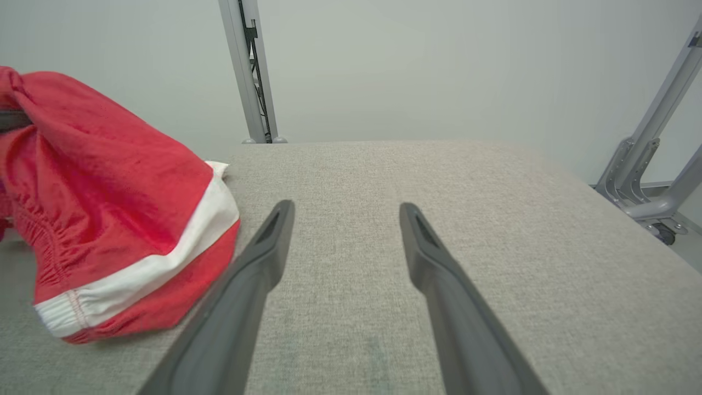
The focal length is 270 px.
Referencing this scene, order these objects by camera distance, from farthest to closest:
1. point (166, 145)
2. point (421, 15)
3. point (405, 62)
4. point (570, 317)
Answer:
point (405, 62), point (421, 15), point (166, 145), point (570, 317)

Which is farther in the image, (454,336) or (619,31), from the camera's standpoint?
(619,31)

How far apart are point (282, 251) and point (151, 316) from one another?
11.9cm

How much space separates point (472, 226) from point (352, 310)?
127 millimetres

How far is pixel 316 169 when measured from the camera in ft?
1.00

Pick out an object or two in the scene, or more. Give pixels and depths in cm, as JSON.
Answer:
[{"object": "garment", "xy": [109, 209], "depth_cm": 16.4}]

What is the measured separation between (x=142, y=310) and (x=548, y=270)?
26.2 cm

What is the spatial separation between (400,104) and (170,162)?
549mm

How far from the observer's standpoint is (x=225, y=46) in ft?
1.81

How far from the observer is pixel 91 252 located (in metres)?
0.14

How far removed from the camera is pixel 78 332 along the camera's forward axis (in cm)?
12.9

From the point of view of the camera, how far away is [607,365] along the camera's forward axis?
0.14 metres

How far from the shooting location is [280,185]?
27.7cm

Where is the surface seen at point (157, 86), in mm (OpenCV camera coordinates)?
(-427, -240, 585)

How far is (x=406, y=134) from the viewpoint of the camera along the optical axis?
27.05 inches

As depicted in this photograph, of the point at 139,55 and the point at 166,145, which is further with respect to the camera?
the point at 139,55

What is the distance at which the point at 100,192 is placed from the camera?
0.17 meters

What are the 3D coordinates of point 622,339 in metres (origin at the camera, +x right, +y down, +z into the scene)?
(0.163, 0.087, 0.150)
